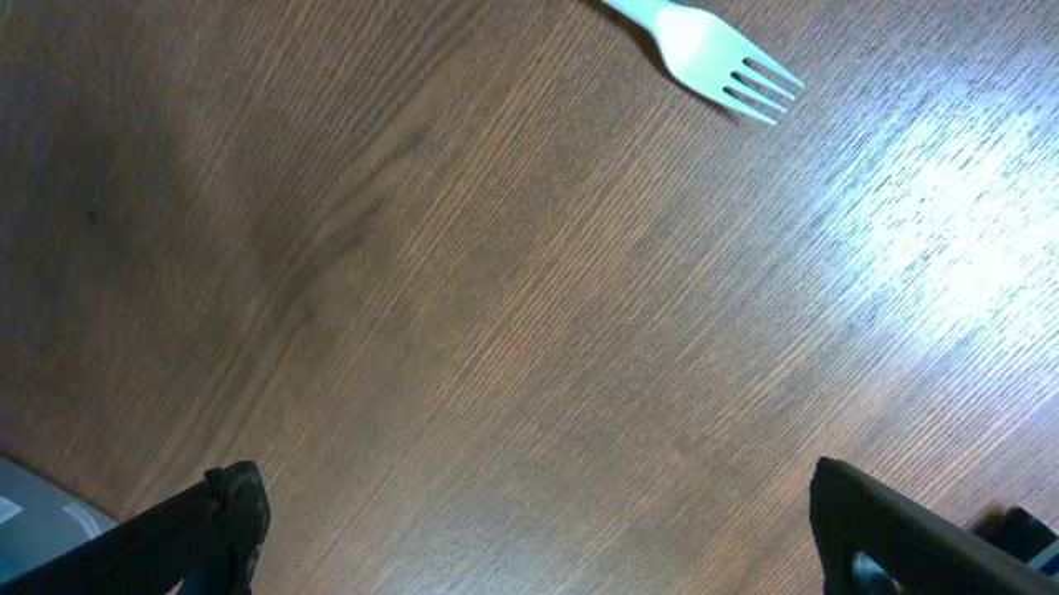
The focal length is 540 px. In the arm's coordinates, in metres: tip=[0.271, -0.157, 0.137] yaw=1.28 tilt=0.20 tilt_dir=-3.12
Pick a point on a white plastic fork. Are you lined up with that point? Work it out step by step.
White plastic fork: at (707, 52)
Spot straight below the gripper: (547, 296)
Gap right in the picture ≈ 0.060 m
Gap up in the picture ≈ 0.099 m
Picture right, in the arm's axes = (cos(yaw), sin(yaw)) = (cos(1.28), sin(1.28)) = (0.287, 0.958)
Picture up, in the arm's axes = (-sin(yaw), cos(yaw)) = (-0.958, 0.287)
Move = gap right × picture right + gap up × picture up = 0.060 × (0.287, 0.958) + 0.099 × (-0.958, 0.287) = (-0.078, 0.086) m
Goal = tip + move = (0.271, -0.157) + (-0.078, 0.086) = (0.193, -0.071) m
Distance to move = √((-0.078)² + 0.086²) = 0.116 m
Lined up (within 0.02 m)? 0.116 ≥ 0.02, so no
